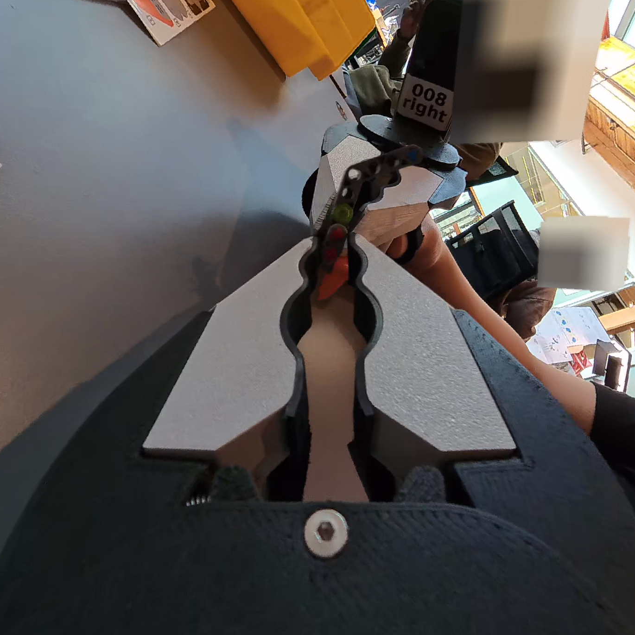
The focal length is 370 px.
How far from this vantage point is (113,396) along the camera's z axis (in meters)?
0.079

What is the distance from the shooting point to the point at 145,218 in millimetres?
144

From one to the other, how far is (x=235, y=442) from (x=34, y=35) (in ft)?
0.531

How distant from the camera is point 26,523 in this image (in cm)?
6.2

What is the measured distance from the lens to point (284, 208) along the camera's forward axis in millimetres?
249

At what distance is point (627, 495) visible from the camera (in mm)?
346

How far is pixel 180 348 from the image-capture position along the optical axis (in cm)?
8.8

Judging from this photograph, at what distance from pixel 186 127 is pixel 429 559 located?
206mm

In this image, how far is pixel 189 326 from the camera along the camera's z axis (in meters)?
0.094

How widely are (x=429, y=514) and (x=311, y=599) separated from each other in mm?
18

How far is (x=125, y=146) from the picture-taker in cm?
14.7

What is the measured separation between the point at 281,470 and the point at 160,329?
73 millimetres

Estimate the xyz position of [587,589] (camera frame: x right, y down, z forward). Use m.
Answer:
(0.033, 0.032, 0.048)

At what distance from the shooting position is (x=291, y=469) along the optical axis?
164 millimetres

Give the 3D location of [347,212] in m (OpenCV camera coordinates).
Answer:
(0.011, -0.041, 0.137)

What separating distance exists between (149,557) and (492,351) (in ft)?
0.233

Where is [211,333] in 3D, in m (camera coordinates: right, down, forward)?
(-0.025, 0.003, 0.092)

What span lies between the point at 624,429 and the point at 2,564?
1.551 feet
